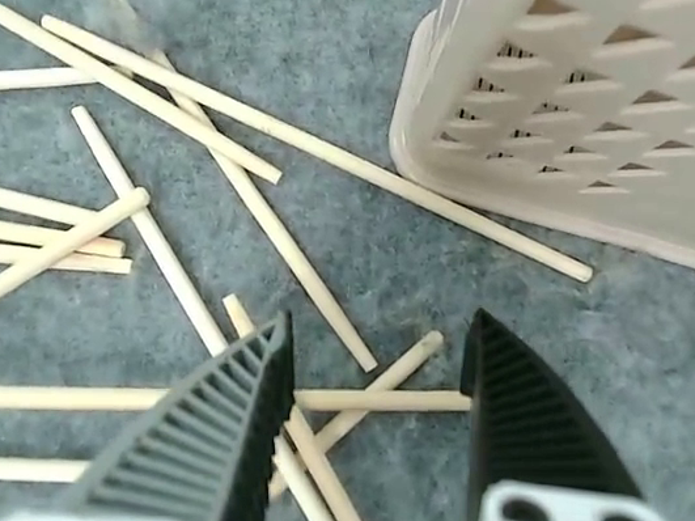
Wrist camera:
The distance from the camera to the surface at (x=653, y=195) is 17.3 cm.
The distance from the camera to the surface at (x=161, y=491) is 8.4 cm.
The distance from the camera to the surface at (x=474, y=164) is 18.8 cm.
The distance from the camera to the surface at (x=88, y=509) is 7.9 cm.
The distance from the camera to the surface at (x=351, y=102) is 21.6 cm.
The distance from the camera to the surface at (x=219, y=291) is 19.7 cm.
